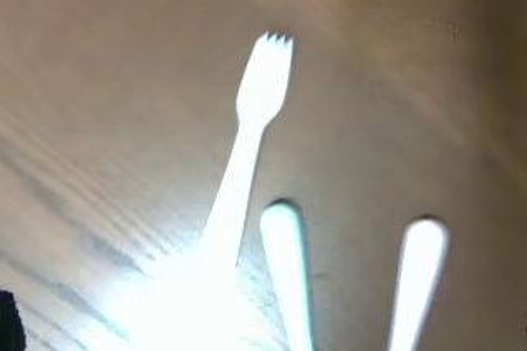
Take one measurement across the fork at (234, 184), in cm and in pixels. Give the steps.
Real size ≈ 16.1 cm
Opposite edges: (208, 274), (278, 36)
Size in pixels = √((278 − 208)² + (274 − 36)²) = 248 px
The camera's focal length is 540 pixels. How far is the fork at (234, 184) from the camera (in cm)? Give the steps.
Distance = focal length × real size ÷ size in pixels = 540 × 16.1 ÷ 248 = 35.1 cm
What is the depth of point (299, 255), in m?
0.347
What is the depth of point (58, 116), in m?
0.358
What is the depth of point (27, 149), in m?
0.360
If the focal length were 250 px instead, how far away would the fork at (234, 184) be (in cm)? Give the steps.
Distance = focal length × real size ÷ size in pixels = 250 × 16.1 ÷ 248 = 16.2 cm
